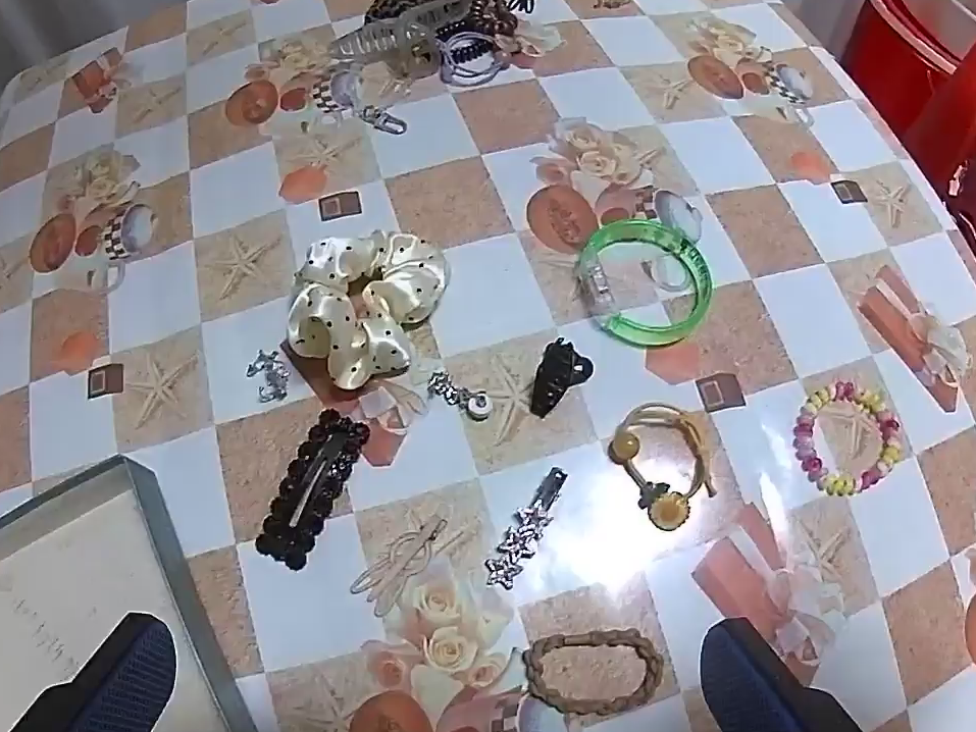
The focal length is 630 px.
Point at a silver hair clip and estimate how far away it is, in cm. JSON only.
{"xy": [520, 540], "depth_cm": 29.9}
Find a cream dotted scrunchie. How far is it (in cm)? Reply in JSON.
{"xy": [402, 268], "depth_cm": 32.7}
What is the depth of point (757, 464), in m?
0.30
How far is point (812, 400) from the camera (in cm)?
30.7
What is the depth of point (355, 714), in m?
0.28
